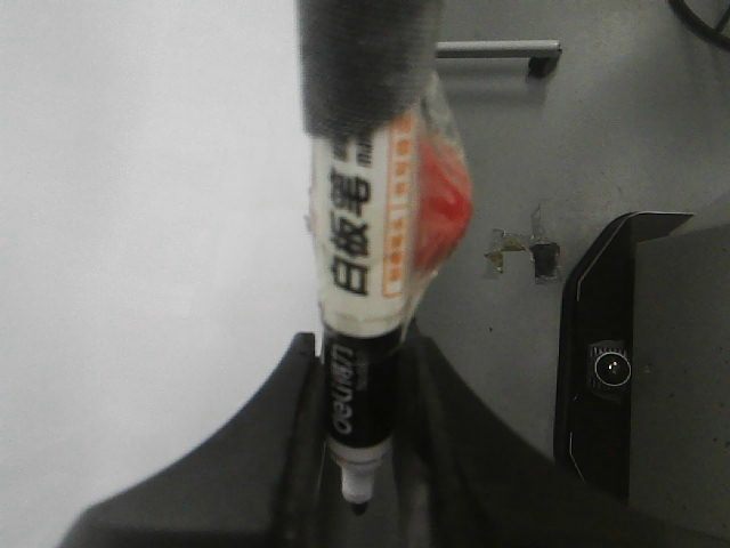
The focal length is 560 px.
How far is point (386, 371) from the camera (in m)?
0.108
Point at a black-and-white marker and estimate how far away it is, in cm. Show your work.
Pixel: (359, 331)
Endpoints: (314, 256), (456, 248)
Size in the image = √((456 − 314)² + (256 − 248)²) = 142 px
Actual size ≈ 2.9 cm
Depth = focal length × actual size / size in the image = 560 × 2.9 / 142 = 11.4 cm
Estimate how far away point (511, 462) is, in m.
0.072
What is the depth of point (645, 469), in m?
0.767
